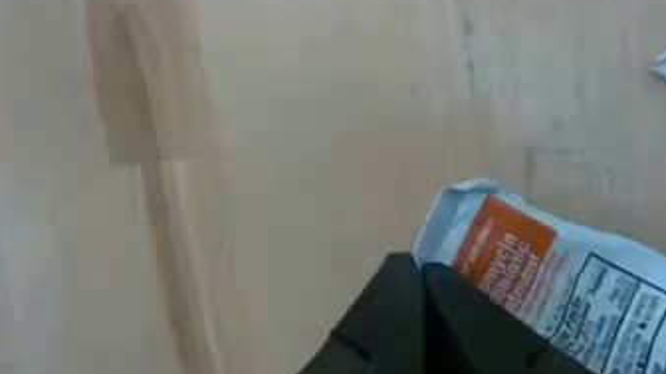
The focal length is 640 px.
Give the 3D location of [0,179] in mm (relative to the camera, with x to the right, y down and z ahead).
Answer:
(-69, -2, 137)

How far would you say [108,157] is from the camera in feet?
0.439

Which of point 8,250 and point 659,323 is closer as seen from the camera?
point 659,323

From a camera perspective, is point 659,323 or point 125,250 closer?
point 659,323

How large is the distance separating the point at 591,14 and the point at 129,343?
4.43 inches

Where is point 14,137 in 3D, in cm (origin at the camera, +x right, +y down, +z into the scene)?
(-6.6, -1.0, 13.7)

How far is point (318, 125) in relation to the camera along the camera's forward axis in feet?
0.417

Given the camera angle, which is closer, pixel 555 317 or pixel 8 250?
pixel 555 317

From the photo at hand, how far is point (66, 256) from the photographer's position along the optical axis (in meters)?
0.136

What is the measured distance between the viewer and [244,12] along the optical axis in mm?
128

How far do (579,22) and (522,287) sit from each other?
51mm

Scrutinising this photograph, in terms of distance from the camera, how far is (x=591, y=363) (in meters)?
0.115

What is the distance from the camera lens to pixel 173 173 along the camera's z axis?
0.132 metres

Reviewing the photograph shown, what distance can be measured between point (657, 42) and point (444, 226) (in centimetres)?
5.3

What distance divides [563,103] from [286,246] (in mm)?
61

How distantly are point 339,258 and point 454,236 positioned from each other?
2.4cm

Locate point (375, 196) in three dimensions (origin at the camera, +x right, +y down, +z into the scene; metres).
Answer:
(0.009, 0.002, 0.126)

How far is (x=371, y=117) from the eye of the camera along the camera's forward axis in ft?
0.412

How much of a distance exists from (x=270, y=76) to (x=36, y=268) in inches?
2.49

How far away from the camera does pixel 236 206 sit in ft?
0.427

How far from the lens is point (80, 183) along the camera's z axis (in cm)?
13.5
